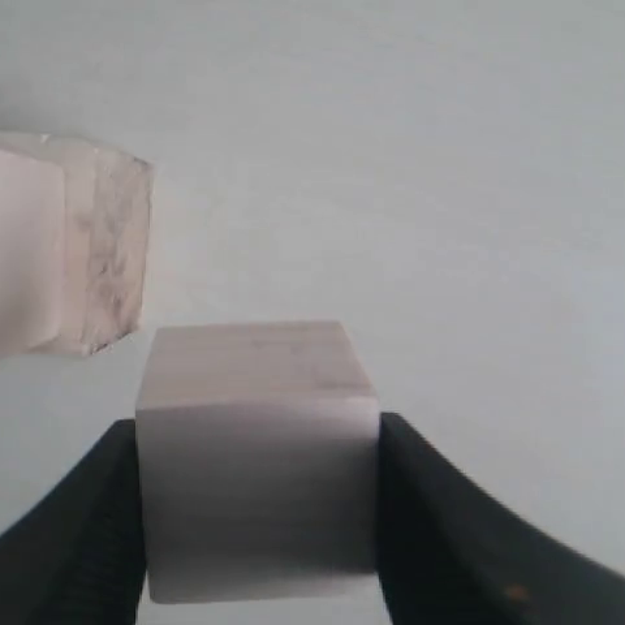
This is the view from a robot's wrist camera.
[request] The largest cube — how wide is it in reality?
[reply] About 1.6 inches.
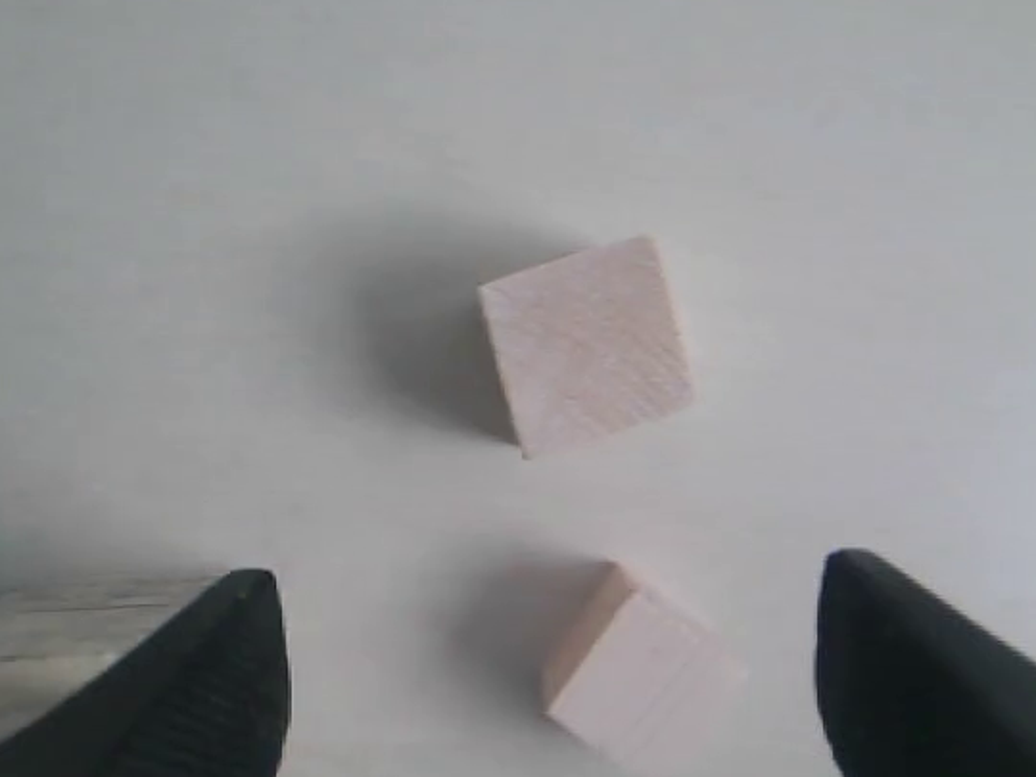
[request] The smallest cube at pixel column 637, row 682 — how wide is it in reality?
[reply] About 1.9 inches.
